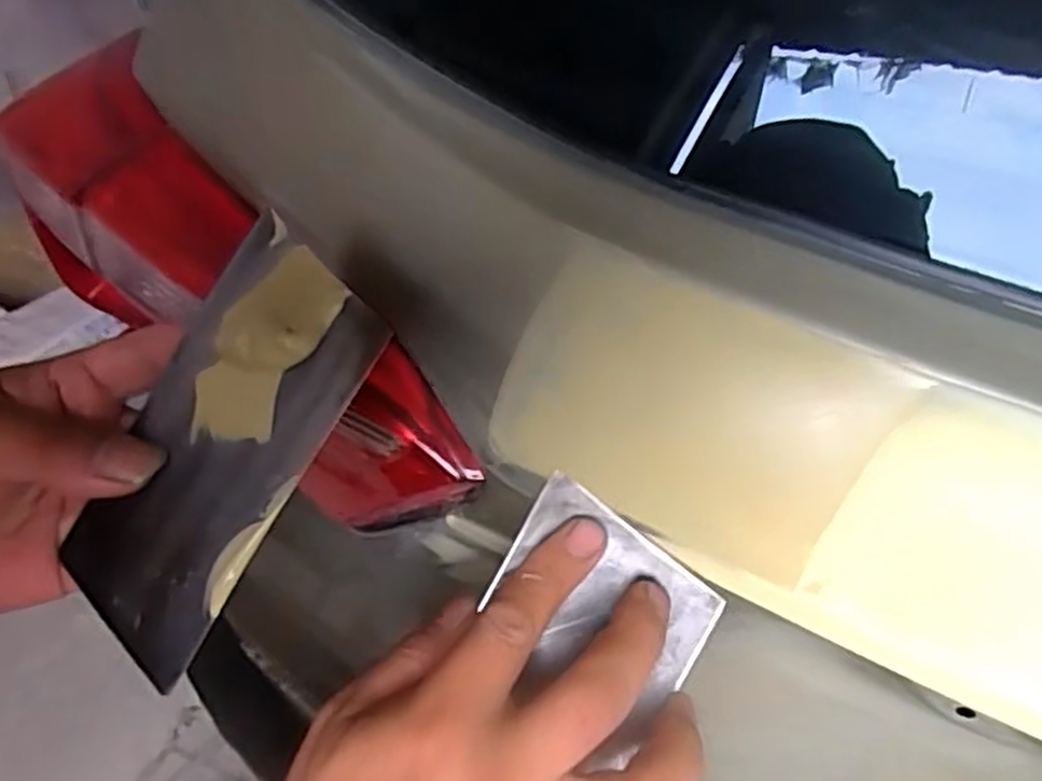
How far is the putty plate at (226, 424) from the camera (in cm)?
24.3
